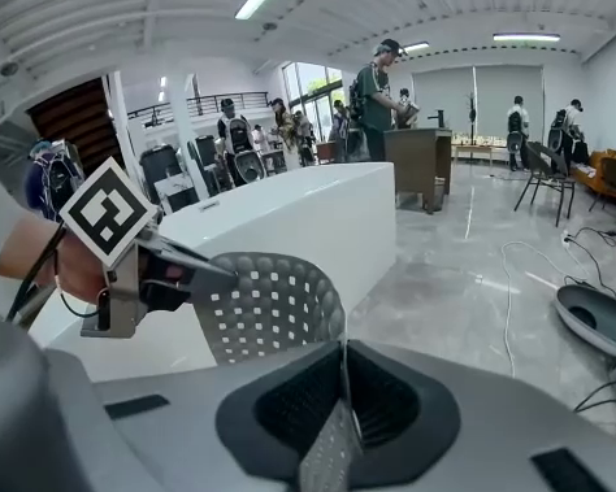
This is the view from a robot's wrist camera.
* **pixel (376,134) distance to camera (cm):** 163
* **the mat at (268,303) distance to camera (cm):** 26
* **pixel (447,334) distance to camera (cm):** 60
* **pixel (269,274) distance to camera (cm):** 25
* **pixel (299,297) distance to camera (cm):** 24
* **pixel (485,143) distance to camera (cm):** 324
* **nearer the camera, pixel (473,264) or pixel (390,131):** pixel (473,264)
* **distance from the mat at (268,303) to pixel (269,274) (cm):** 4
